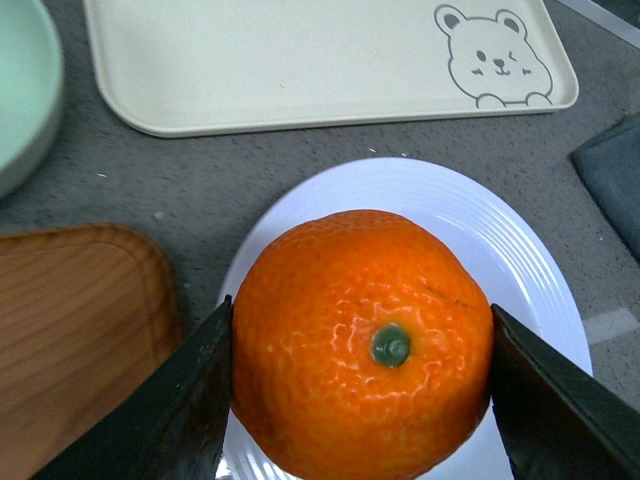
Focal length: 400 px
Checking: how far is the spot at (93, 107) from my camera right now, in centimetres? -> 21.9 centimetres
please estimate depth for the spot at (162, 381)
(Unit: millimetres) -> 72 millimetres
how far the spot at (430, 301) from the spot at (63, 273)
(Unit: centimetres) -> 17.1 centimetres
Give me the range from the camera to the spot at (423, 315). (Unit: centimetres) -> 8.4 centimetres
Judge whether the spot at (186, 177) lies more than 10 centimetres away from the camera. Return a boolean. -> true
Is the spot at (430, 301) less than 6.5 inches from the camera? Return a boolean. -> true
